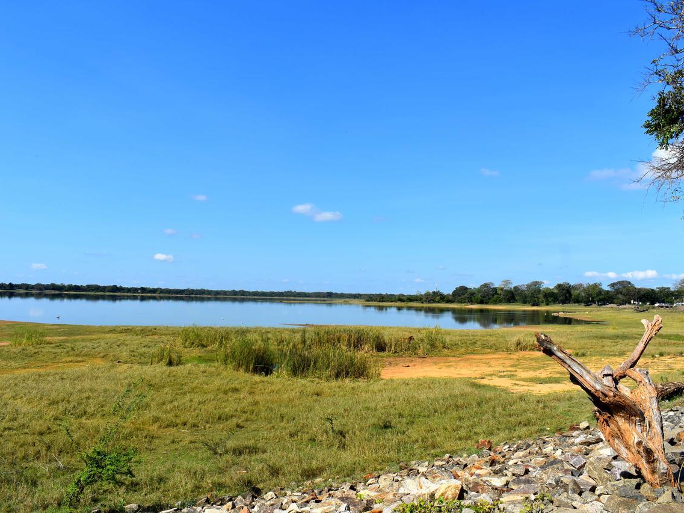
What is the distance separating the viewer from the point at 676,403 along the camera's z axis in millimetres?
8586

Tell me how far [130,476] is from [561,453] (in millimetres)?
6386

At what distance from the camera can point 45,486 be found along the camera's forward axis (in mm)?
6622

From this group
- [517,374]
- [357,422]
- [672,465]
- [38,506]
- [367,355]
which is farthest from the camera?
[367,355]

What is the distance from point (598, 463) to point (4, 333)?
115ft

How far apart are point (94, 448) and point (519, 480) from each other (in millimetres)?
5930

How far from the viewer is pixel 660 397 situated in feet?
30.2

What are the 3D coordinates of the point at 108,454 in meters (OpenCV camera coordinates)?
(-3.49, 2.97, 6.80)

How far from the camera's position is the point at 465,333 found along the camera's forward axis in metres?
35.0

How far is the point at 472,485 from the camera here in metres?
5.06

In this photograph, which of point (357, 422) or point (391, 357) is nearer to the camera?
point (357, 422)

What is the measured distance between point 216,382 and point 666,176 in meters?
12.7

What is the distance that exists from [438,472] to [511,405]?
17.5 ft

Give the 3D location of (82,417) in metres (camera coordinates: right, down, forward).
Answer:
(-5.77, 3.58, 10.14)

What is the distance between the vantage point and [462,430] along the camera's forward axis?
885 centimetres

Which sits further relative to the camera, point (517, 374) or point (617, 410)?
point (517, 374)

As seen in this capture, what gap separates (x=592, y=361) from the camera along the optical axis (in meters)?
18.3

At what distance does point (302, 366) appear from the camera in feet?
55.3

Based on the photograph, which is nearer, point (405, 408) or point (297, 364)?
point (405, 408)

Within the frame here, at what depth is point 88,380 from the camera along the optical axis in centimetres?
1328

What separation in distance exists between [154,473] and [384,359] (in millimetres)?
16818

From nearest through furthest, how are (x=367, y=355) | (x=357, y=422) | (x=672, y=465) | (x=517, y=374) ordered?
(x=672, y=465), (x=357, y=422), (x=517, y=374), (x=367, y=355)

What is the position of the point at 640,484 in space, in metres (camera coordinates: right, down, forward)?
(2.99, 2.29, 4.42)
